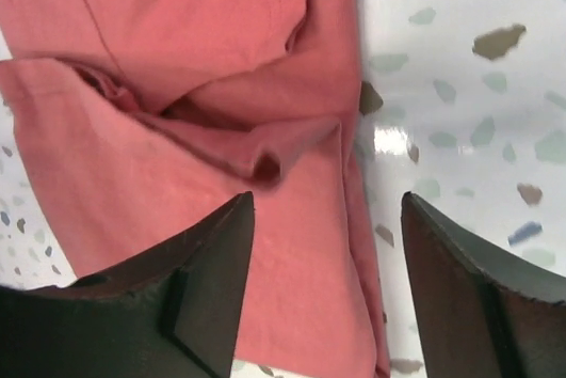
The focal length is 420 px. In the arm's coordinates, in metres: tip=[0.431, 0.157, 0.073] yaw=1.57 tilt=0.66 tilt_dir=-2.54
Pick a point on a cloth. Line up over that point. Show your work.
Cloth: at (180, 76)
Spot straight below the gripper: (376, 153)
Offset right in the image ~ -0.102 m
Offset up in the image ~ 0.031 m
Image right, in the arm's axes = (cos(yaw), sin(yaw)) = (cos(1.57), sin(1.57)) = (0.001, 1.000)
Image up, in the arm's axes = (-sin(yaw), cos(yaw)) = (-1.000, 0.001)
Move = offset right * image right + offset up * image up = -0.102 * (0.001, 1.000) + 0.031 * (-1.000, 0.001) = (-0.031, -0.102) m
New position = tip + move = (0.431, 0.157) + (-0.031, -0.102) = (0.400, 0.055) m
Distance to move = sqrt((-0.031)**2 + (-0.102)**2) = 0.107 m
Already lined up (within 0.02 m)? 0.107 >= 0.02, so no
